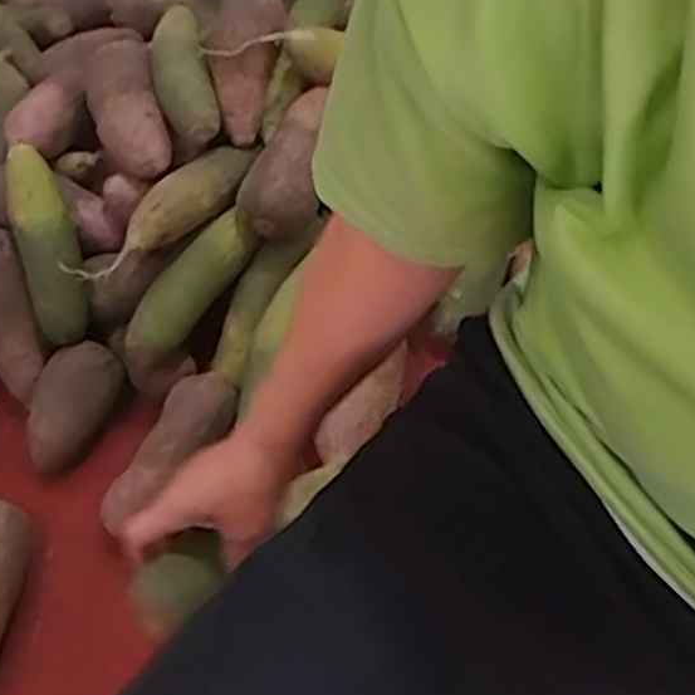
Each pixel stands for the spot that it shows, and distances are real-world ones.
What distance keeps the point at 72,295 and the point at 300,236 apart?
22.7 cm

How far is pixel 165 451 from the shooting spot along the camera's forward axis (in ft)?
2.459

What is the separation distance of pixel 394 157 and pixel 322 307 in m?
0.169

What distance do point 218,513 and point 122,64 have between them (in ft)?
1.784

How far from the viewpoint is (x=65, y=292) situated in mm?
795

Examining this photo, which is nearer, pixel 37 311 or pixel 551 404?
pixel 551 404

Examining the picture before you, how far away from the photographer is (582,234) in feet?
0.933

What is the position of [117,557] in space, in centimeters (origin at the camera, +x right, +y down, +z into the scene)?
(-20.6, 18.7, 76.8)

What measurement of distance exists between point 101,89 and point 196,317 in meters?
0.267

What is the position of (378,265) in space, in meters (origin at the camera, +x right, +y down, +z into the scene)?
(0.017, -0.047, 0.487)

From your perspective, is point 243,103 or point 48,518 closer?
point 48,518

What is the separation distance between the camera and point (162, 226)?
0.770 meters

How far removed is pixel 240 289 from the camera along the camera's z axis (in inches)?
33.07

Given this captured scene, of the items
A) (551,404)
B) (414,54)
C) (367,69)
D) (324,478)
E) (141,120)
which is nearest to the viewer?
(414,54)

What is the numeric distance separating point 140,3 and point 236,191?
1.677 ft

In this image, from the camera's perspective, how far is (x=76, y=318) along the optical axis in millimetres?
809

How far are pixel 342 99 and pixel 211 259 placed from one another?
1.555ft

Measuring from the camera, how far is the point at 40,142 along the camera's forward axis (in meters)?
0.847

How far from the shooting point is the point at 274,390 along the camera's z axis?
0.526 meters

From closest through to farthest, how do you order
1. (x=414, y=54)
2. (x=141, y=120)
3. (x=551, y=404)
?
(x=414, y=54) → (x=551, y=404) → (x=141, y=120)

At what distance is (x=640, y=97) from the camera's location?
23.5cm

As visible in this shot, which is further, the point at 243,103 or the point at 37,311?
the point at 243,103

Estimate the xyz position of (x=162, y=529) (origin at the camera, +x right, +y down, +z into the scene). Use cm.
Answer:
(-12.2, 11.9, 56.4)
